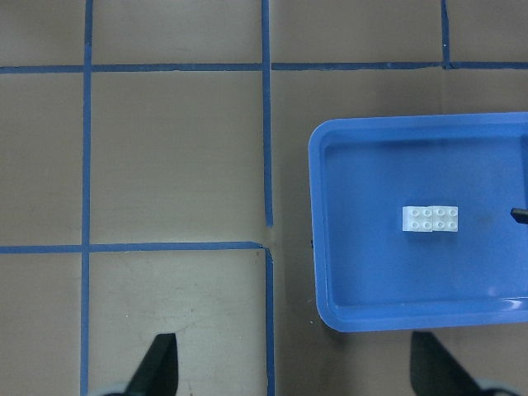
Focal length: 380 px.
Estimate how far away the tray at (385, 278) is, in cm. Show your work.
Physical size: about 26.3 cm
Edges: (417, 116), (427, 327)
Size in the image = sqrt((427 - 417)^2 + (327 - 116)^2) = 211 px
Distance from the camera = focal length * physical size / size in the image = 380 * 26.3 / 211 = 47.4 cm
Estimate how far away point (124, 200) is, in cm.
50.6
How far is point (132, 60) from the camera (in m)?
0.516
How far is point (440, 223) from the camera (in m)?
0.486
